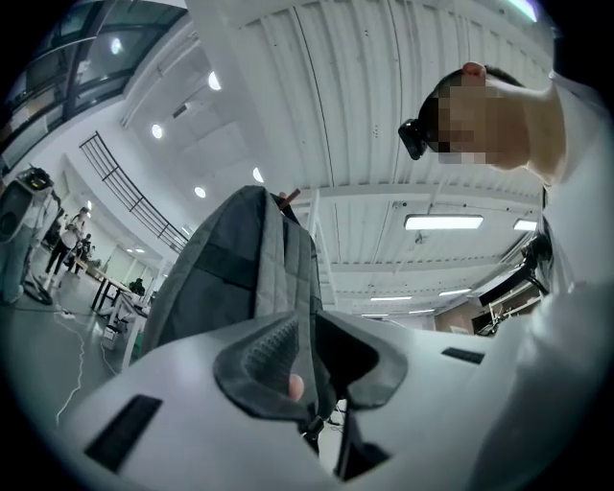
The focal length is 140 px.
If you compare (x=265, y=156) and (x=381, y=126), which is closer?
(x=381, y=126)

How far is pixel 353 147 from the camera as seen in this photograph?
48.46 inches

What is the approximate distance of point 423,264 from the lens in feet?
8.50

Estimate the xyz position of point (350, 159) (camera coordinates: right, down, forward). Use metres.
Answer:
(0.448, -0.881, 1.343)

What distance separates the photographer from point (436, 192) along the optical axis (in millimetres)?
1205

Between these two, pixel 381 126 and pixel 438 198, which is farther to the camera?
pixel 438 198

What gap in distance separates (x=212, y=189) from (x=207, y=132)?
3.595ft

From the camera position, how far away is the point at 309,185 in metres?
1.68

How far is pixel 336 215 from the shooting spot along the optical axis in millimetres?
1990

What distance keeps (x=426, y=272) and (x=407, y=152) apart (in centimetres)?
266.7

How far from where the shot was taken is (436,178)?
1.26 metres

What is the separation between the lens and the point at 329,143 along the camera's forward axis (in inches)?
48.78

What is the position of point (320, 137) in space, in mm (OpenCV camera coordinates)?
(130, -1028, 1203)

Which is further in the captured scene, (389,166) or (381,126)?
(389,166)

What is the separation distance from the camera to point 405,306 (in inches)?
176.78

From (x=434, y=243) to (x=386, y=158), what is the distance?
1.83 metres

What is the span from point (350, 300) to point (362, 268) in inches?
78.04
